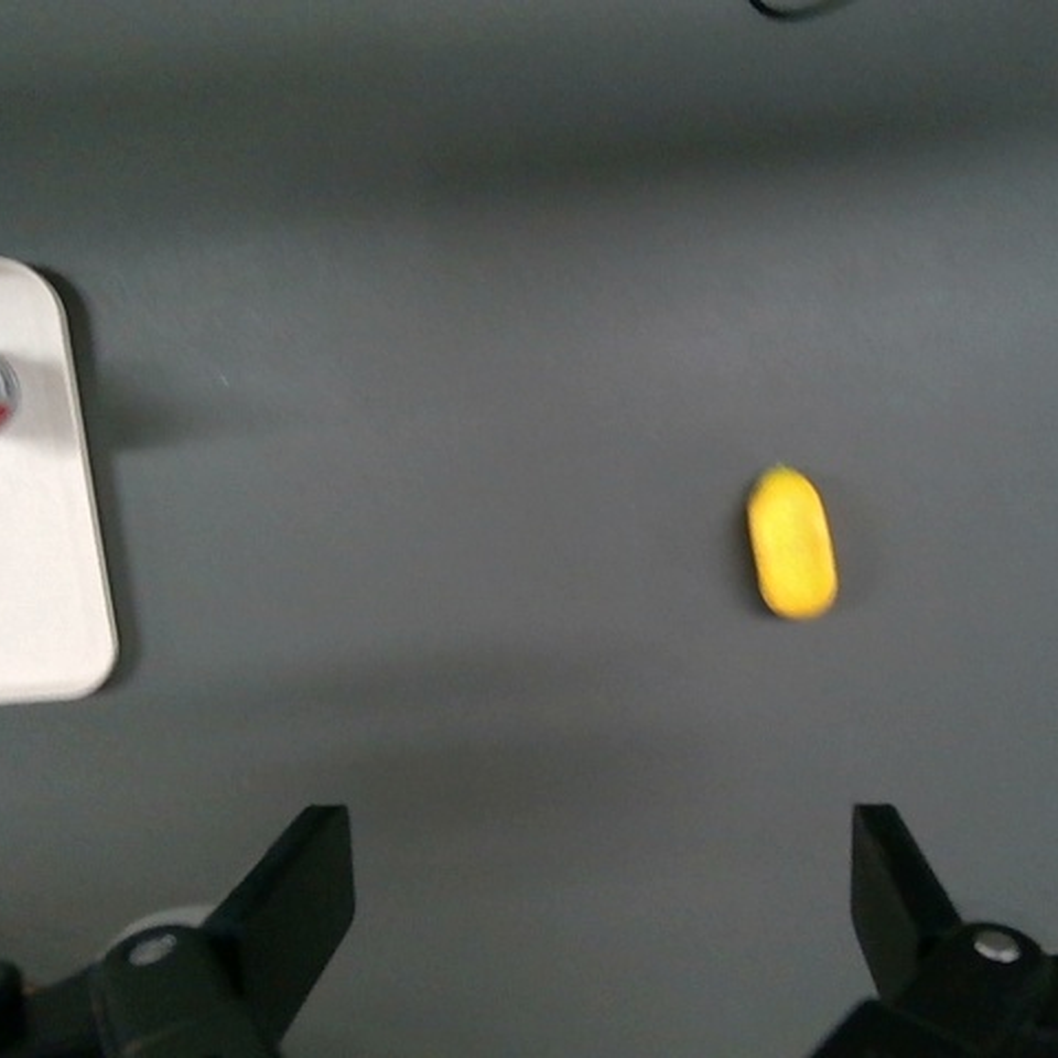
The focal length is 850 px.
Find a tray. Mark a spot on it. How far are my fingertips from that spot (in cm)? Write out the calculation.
Where the fingertips would meet: at (591, 822), depth ≈ 15.5 cm
Tray: at (18, 574), depth ≈ 52.6 cm
Forward = object depth − fingertip depth = 52.6 − 15.5 = 37.1 cm
Right of the fingertips ≈ -38.2 cm
Down from the fingertips ≈ -2.6 cm
Straight-line distance = √(forward² + right² + down²) = √(37.1² + (-38.2)² + (-2.6)²) = 53.3 cm
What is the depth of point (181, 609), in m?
0.53
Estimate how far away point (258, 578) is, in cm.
52.8
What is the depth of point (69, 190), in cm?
49.8
